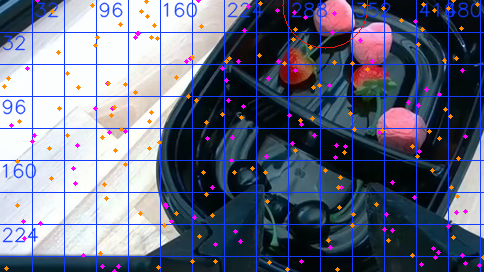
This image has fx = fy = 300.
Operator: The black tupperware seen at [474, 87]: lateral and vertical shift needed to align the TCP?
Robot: 10.9 centimetres right and 2.6 centimetres up, roughly.
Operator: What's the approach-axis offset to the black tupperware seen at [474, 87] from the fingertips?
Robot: Something like 9.0 centimetres.
